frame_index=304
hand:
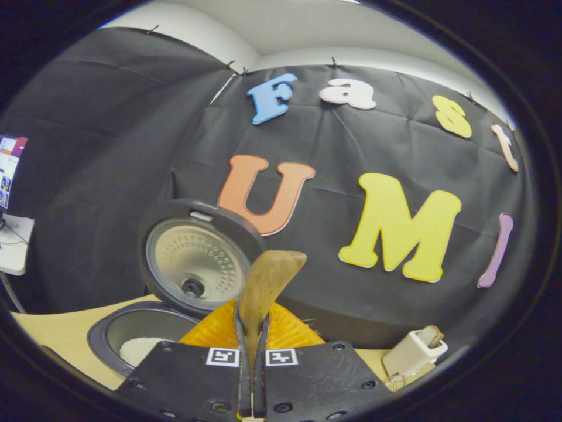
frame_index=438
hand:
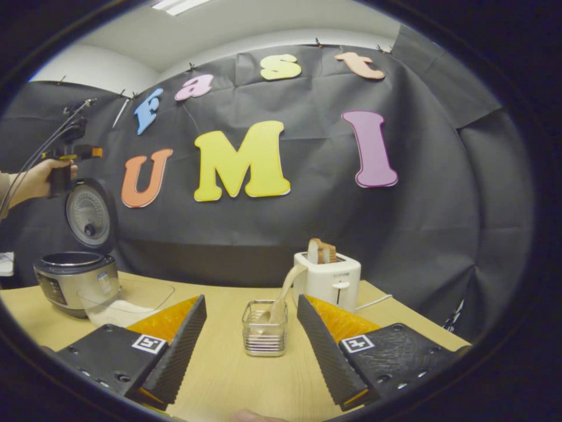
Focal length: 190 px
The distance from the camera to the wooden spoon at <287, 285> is 33.7 cm.
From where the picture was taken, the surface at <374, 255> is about 58.2 cm away.
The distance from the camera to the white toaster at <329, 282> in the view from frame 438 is 34.0 cm.
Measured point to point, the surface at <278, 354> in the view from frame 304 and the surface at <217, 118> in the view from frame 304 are 102.5 cm apart.
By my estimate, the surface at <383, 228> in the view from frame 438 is 56.6 cm from the camera.
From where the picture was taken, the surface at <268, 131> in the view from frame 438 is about 63.0 cm away.
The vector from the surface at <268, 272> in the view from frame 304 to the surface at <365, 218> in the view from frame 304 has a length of 49.6 cm.
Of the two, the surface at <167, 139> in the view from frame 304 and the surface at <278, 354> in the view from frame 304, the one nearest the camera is the surface at <278, 354> in the view from frame 304.
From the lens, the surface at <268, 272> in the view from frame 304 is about 10.5 cm away.
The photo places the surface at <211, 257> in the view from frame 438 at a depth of 61.7 cm.
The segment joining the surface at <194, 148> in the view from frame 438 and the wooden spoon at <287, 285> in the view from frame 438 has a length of 67.4 cm.
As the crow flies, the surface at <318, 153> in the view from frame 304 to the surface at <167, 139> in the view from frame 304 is 65.1 cm.
